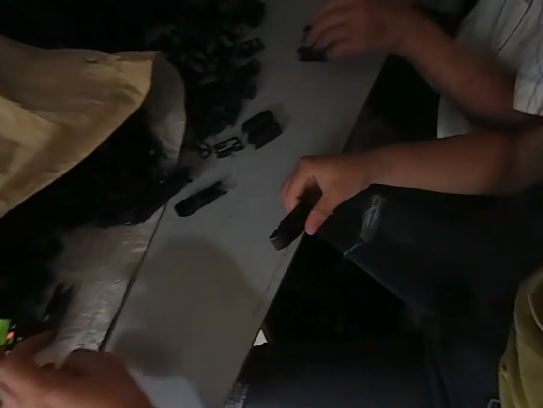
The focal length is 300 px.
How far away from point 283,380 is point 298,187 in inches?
11.09

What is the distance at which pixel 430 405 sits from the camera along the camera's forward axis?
0.369 m

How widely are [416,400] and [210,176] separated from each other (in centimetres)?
39.2

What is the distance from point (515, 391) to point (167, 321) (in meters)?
0.376

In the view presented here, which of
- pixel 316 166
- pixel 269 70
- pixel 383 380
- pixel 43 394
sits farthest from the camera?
pixel 269 70

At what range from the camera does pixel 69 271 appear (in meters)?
0.360

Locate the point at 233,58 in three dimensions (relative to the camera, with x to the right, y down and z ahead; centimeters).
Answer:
(-6.4, -24.3, 49.5)

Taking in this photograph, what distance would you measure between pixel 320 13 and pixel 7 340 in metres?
0.545

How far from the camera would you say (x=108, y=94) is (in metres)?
0.279

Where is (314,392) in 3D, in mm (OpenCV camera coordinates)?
(59, 257, 404)

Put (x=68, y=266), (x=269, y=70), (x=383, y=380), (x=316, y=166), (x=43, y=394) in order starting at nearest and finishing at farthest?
(x=43, y=394) → (x=316, y=166) → (x=68, y=266) → (x=383, y=380) → (x=269, y=70)

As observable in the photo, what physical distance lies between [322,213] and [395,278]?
0.744ft

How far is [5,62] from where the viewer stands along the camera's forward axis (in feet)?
0.907

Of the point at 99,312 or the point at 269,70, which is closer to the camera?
the point at 99,312

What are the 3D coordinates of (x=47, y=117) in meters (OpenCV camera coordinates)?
(-0.187, -0.072, 0.247)

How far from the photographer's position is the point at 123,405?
24.8 cm

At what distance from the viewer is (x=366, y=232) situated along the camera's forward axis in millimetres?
477

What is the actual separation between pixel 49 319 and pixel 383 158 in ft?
1.383

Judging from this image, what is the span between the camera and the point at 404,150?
13.77 inches

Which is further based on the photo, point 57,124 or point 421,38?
point 421,38

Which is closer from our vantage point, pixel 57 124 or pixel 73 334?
pixel 57 124

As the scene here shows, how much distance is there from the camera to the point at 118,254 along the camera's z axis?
1.212 feet

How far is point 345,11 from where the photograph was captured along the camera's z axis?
38.3cm
